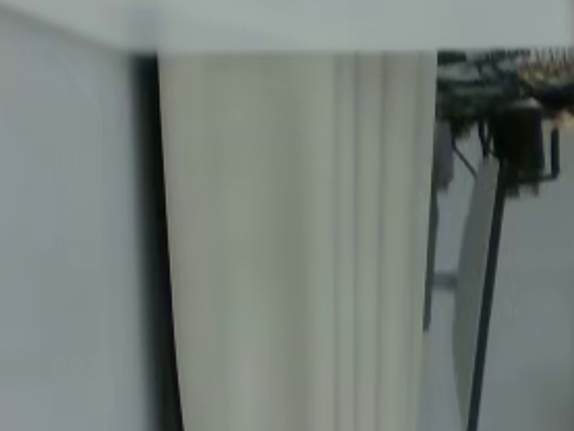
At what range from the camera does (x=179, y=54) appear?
724 mm

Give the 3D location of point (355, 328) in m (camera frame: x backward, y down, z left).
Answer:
(-0.792, 0.071, -0.043)

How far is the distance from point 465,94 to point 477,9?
4.151 ft

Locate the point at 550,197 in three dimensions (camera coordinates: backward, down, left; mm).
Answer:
(-2845, -40, -594)

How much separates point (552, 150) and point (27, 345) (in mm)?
1717

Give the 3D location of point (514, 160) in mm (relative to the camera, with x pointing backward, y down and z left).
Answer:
(-2104, -91, -380)

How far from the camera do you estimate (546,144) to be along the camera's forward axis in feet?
7.12

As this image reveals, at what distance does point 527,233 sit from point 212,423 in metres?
2.17

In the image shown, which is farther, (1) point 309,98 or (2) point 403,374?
(2) point 403,374

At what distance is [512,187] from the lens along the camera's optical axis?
2.15 meters

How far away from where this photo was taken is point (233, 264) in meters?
0.76

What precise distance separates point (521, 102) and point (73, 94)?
4.490 ft

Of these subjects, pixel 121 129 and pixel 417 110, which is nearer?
pixel 121 129

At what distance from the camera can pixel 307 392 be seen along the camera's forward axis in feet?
2.56

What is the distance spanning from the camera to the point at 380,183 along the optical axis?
2.626 ft

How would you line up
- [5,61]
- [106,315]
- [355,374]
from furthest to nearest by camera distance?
[355,374], [106,315], [5,61]

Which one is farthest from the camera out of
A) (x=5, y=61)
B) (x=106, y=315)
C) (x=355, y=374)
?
(x=355, y=374)

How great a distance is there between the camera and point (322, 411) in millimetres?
780

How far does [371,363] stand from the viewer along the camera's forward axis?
816 mm

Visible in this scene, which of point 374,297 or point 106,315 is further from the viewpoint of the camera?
point 374,297

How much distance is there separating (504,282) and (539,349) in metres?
0.17

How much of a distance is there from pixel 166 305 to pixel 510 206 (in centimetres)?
216.7

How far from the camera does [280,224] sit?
0.75 meters
